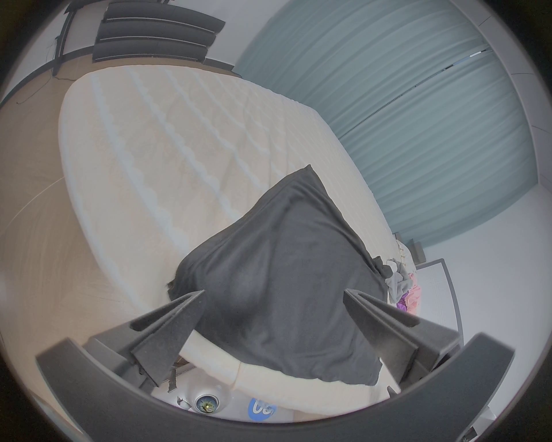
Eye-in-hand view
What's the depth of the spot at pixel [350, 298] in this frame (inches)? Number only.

3.2

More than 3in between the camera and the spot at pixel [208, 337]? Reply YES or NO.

YES

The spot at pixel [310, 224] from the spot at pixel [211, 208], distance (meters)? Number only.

0.198

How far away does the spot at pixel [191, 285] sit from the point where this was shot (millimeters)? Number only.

127

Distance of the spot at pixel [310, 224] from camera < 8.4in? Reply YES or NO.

NO

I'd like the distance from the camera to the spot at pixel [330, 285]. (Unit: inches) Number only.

10.6

